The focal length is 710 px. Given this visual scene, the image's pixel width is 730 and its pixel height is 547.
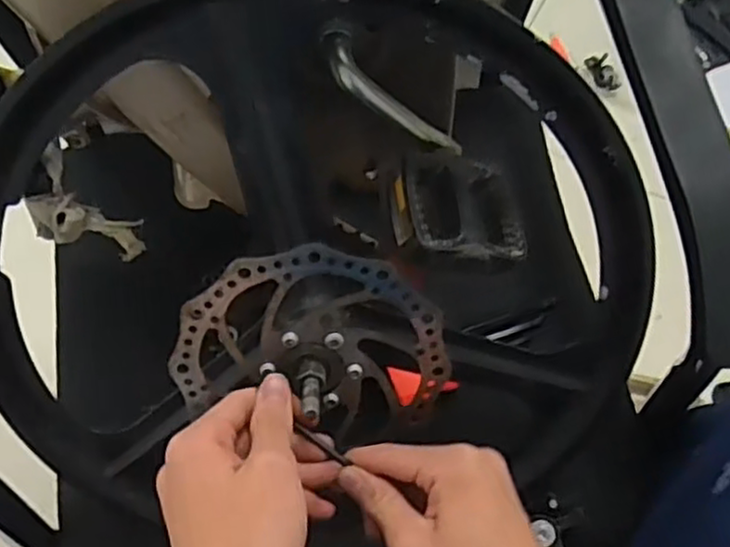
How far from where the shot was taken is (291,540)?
0.319 metres

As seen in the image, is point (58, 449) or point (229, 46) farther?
point (58, 449)

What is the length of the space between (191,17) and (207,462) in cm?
21.5

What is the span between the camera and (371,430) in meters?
0.417

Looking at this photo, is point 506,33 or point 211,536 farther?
point 506,33

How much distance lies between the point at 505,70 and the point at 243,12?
13.6cm

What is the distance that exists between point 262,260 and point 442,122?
0.156 metres

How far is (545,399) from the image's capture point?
0.479 m

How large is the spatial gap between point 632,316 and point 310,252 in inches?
8.35

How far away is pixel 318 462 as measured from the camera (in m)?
0.383

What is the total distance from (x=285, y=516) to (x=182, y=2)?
24.8cm

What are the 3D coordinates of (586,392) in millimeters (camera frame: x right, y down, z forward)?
(148, 80, 474)

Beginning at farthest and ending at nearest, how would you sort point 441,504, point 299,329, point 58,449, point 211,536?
point 58,449, point 299,329, point 441,504, point 211,536

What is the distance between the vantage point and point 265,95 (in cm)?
36.5

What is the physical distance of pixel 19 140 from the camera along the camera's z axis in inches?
14.76

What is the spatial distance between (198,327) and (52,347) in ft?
0.961

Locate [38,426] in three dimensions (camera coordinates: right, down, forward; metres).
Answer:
(-0.216, 0.102, 0.467)

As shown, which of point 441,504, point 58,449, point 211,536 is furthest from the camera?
point 58,449

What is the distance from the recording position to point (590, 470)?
1.726 ft

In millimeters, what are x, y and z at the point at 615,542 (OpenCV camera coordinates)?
(181, 195, 512)

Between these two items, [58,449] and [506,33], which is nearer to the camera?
[506,33]

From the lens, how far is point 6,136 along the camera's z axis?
1.212ft

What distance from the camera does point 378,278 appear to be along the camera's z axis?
371mm
